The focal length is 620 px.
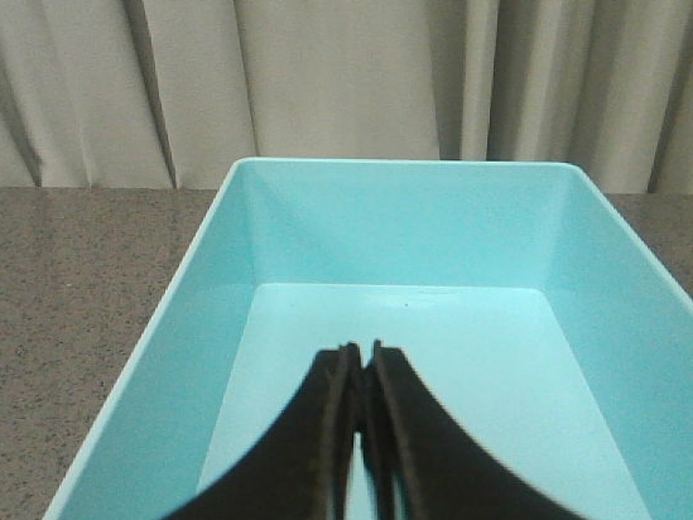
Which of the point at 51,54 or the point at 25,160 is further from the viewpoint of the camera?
the point at 25,160

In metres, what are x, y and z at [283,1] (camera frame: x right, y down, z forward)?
(-0.056, -0.230, 0.550)

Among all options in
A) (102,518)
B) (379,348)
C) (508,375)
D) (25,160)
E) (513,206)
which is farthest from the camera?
(25,160)

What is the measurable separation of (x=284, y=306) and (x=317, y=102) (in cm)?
23.4

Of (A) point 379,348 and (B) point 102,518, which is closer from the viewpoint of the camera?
(A) point 379,348

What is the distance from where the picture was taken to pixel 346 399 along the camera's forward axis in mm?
105

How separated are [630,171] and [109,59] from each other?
0.516 meters

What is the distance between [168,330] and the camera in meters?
0.272

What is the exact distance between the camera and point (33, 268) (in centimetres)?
50.4

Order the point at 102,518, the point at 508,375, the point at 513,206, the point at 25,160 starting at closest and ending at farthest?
1. the point at 102,518
2. the point at 508,375
3. the point at 513,206
4. the point at 25,160

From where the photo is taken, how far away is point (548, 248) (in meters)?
0.443

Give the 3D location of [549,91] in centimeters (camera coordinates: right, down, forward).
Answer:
(19.6, -16.3, 59.3)

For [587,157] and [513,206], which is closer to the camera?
[513,206]

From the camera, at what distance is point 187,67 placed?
552mm

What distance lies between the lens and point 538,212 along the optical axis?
43.3 centimetres

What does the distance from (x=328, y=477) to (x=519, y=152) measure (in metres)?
0.601

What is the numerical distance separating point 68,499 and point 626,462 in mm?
264

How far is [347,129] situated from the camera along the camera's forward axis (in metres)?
0.598

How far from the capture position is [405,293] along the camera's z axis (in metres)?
0.462

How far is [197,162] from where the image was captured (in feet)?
1.999

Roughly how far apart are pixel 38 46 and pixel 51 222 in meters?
0.163

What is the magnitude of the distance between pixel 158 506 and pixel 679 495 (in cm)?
22.1

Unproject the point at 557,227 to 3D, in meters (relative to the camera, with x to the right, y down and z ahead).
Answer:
(0.148, -0.023, 0.432)
